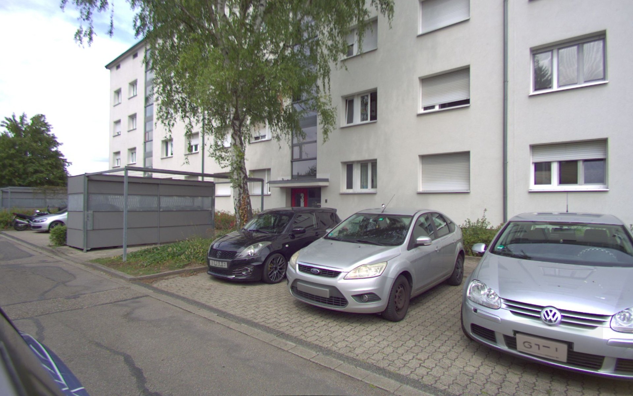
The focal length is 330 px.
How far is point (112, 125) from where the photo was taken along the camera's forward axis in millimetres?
30719

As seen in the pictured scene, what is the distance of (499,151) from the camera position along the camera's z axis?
10.1m

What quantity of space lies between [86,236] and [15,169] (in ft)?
62.5

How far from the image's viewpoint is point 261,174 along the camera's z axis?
57.5 feet

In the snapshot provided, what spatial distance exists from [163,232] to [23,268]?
4265 mm

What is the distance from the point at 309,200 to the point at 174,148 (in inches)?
493

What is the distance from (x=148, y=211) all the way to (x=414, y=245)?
9.61m

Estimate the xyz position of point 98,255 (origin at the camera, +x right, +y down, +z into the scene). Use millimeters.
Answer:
(-6168, 1652, 9525)

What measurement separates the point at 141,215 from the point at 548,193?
41.3ft

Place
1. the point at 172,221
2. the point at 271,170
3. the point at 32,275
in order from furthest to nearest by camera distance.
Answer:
the point at 271,170 → the point at 172,221 → the point at 32,275

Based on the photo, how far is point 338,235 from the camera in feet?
19.0

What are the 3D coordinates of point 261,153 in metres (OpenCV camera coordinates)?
(-2.64, -2.20, 17.19)

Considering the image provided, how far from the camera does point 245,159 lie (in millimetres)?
8653

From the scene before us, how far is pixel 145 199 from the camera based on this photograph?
11263 millimetres

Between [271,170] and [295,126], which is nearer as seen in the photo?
[295,126]

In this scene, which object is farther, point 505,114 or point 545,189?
point 505,114

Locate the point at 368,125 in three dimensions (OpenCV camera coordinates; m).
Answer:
(2.27, -2.76, 13.08)

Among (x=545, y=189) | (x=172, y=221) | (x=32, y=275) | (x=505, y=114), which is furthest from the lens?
(x=172, y=221)

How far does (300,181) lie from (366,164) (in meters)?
2.90

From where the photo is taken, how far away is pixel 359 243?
500cm

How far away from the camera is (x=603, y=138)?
8.77m

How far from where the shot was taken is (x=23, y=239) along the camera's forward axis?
1440cm

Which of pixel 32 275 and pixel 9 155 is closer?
pixel 32 275
